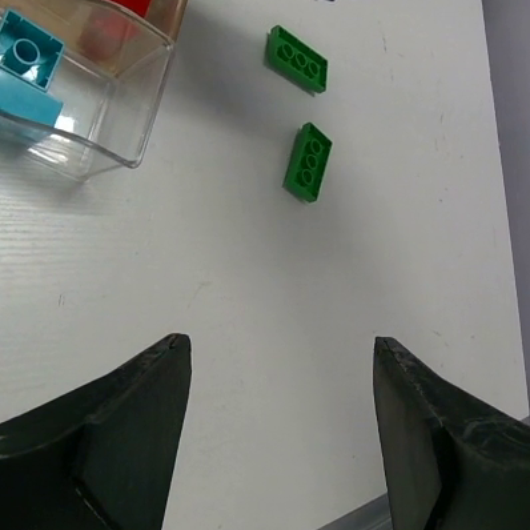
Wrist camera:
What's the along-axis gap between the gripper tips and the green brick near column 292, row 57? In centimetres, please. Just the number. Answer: 35.8
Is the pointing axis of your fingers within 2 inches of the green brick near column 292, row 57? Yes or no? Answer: No.
